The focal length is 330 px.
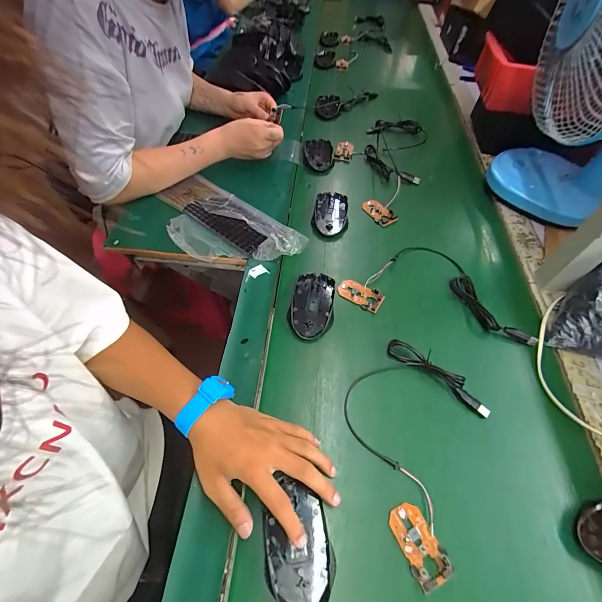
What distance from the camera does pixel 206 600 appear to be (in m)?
0.298

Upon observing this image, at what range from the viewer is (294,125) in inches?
30.93

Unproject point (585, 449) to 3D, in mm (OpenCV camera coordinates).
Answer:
(338, 176, 386)

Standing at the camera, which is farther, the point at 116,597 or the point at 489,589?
the point at 116,597

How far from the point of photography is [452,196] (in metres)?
0.673

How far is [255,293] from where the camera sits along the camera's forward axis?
50.0 cm

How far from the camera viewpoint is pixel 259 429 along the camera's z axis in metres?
0.349

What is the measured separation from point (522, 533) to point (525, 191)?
1.859 ft

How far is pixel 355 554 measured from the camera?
0.326 metres

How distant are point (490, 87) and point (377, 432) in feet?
2.459

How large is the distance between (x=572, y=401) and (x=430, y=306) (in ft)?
0.692

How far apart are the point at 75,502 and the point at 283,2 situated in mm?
1569

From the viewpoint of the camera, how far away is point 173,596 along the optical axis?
0.298 m

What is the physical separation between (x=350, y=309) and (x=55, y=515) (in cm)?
40.2

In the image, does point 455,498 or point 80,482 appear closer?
point 80,482

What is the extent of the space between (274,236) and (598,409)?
0.503 meters

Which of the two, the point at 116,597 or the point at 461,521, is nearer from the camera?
the point at 461,521

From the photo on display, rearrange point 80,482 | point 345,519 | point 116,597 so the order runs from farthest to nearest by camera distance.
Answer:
point 116,597 → point 345,519 → point 80,482

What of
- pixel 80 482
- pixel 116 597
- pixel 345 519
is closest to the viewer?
pixel 80 482

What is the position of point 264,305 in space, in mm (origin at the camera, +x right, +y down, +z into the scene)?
(-55, 7, 490)

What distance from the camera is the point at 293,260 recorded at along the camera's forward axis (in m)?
0.529

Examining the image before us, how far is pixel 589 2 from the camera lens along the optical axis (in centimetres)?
45.5

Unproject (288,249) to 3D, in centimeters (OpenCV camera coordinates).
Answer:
(-2.1, -8.4, 53.0)
